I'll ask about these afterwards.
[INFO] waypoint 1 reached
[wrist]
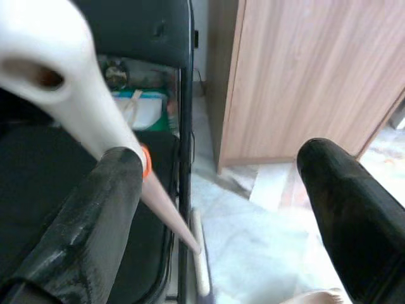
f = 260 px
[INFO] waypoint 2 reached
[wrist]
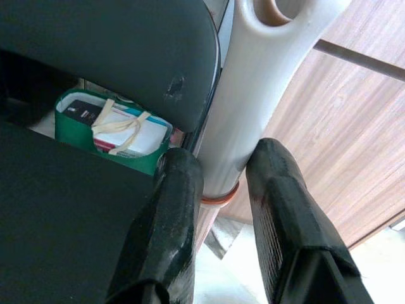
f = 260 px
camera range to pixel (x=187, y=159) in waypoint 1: 17.8in
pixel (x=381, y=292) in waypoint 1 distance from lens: 2.4in
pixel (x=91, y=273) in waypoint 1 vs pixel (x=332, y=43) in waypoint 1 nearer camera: pixel (x=91, y=273) in waypoint 1
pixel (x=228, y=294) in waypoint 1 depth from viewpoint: 28.1in
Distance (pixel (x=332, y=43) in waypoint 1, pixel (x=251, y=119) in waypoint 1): 11.7in
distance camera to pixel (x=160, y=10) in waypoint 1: 15.1in
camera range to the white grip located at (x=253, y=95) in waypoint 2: 3.0in
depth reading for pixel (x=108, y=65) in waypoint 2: 14.2in
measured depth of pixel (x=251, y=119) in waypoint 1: 32.4in
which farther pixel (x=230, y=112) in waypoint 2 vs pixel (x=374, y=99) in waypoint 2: pixel (x=374, y=99) in waypoint 2
